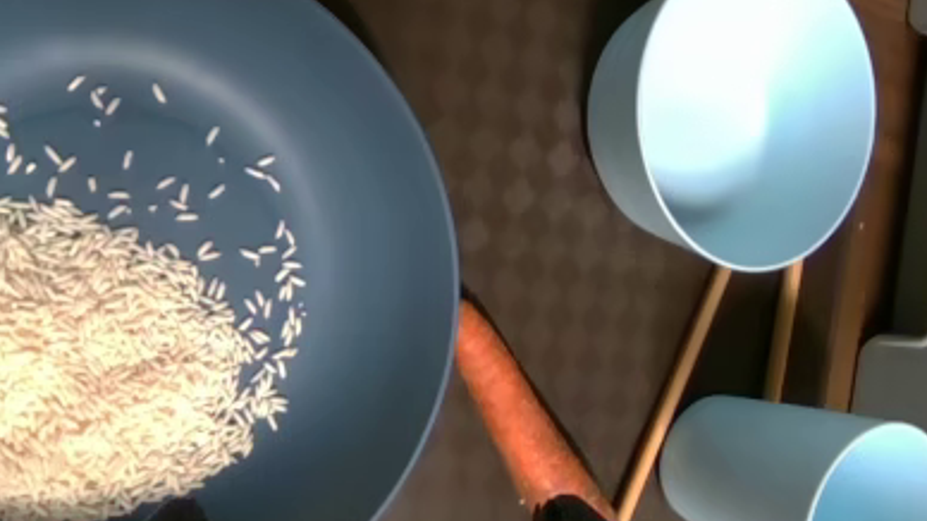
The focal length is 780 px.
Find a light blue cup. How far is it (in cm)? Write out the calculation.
Position in the image: (732, 103)
Edge pixels: (635, 222), (850, 7)
Size in the image = sqrt((850 - 635)^2 + (222 - 7)^2) = 304 px
Real size: about 11.8 cm
Depth = focal length * real size / size in the image = 780 * 11.8 / 304 = 30.3 cm
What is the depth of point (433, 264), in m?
0.243
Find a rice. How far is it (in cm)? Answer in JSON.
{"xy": [37, 357], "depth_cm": 23.3}
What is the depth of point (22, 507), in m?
0.236
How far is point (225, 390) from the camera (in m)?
0.260
